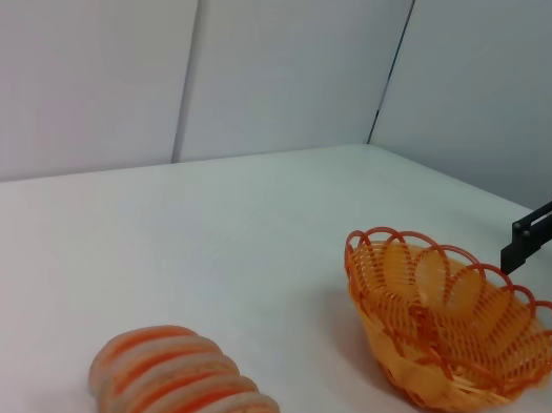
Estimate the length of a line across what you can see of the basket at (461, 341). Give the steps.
True size ≈ 11.9 cm
Edge pixels: (348, 280), (545, 382)
Size in pixels = √((545 − 348)² + (382 − 280)²) = 222 px
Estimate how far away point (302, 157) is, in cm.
75.9
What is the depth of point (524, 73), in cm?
81.6
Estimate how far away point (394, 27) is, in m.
0.840
